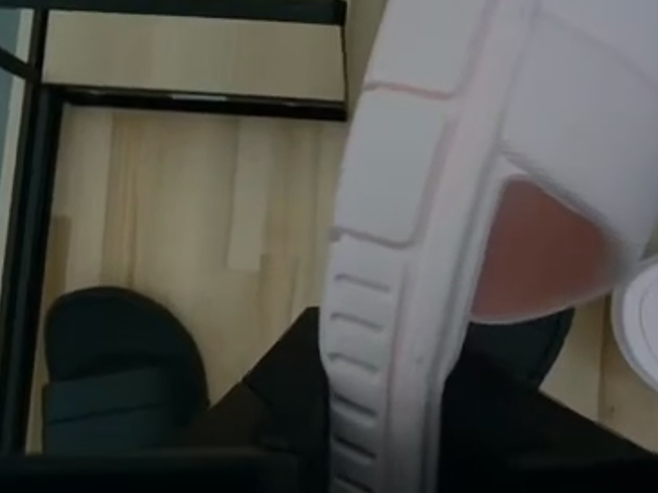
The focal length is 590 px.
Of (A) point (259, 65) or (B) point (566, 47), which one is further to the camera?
(A) point (259, 65)

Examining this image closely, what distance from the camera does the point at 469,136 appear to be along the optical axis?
0.235 ft

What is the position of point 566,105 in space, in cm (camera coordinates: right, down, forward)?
(3.0, -1.8, 7.4)

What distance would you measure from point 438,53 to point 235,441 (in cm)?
5.1

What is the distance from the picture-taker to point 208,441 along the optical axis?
0.199 ft

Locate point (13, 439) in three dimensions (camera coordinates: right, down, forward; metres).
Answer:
(-0.214, 0.131, 0.389)

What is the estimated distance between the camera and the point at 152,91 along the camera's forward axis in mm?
367

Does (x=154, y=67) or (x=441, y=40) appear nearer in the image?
(x=441, y=40)

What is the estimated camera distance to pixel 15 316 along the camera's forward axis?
0.389 metres

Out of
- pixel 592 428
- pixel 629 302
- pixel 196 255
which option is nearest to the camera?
pixel 592 428

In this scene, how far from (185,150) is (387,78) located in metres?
0.353

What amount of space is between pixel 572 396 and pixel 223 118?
11.80 inches

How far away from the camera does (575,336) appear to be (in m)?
0.390

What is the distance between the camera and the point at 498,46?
7.2cm

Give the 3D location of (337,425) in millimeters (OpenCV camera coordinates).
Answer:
(1, 24, 79)

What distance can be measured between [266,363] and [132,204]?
1.157 feet

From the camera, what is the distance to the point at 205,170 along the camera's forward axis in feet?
1.329

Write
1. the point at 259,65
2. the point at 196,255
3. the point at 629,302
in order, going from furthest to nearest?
the point at 196,255 → the point at 259,65 → the point at 629,302

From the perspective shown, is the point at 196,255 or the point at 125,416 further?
the point at 196,255

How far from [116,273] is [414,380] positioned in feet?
1.199

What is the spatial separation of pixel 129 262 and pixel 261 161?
116mm

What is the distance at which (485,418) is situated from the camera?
66 millimetres

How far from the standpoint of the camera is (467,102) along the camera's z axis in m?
0.072
